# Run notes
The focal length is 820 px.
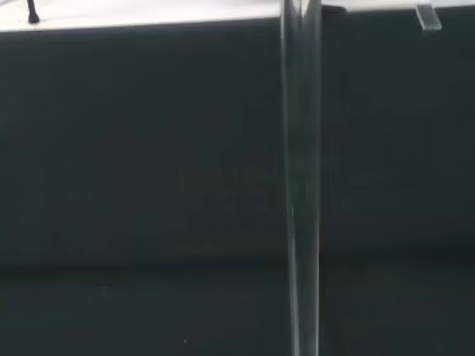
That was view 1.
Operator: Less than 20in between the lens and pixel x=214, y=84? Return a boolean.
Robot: False
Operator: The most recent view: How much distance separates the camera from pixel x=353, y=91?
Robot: 30.1in.
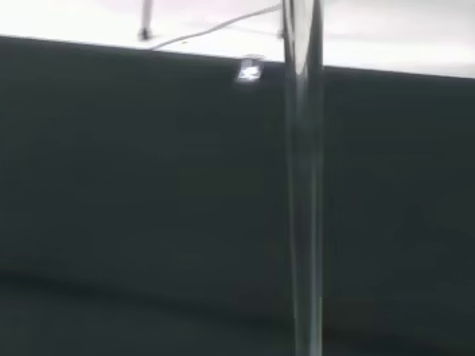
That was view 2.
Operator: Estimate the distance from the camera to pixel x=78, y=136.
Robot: 28.7in.
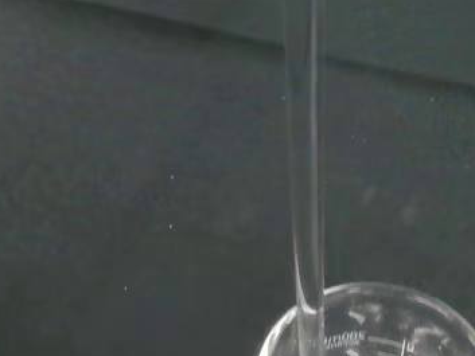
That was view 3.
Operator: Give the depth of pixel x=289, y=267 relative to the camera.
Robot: 14.7in.
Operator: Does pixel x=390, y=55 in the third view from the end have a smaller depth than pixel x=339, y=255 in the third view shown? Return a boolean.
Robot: False
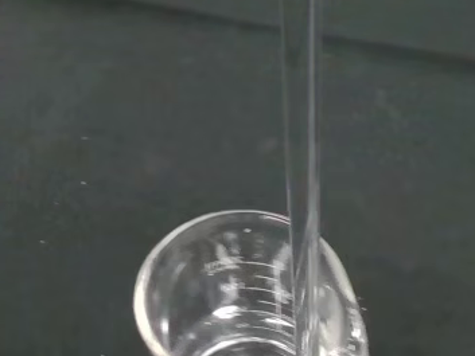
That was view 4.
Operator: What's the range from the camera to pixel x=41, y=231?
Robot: 15.6in.
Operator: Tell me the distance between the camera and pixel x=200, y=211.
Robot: 15.7in.
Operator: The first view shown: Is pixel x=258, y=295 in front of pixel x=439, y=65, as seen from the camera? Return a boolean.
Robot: True
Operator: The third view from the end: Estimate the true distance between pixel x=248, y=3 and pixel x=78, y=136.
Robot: 75.3in.
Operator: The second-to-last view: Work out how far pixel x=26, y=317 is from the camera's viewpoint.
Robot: 14.2in.
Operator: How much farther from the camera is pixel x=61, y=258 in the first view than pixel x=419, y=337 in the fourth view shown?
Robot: 9.7in.
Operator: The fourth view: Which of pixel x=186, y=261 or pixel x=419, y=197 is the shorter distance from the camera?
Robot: Pixel x=186, y=261.
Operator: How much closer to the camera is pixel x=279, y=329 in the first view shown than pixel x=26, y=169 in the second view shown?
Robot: 5.5in.
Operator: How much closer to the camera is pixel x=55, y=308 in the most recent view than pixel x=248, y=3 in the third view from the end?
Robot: 86.7in.
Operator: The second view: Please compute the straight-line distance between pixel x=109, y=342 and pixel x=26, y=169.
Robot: 8.1in.
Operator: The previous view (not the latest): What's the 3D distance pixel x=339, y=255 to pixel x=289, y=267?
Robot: 0.9in.
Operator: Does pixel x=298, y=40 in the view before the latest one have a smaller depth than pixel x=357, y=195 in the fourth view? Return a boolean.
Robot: False
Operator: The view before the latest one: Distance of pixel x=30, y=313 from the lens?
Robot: 14.3in.
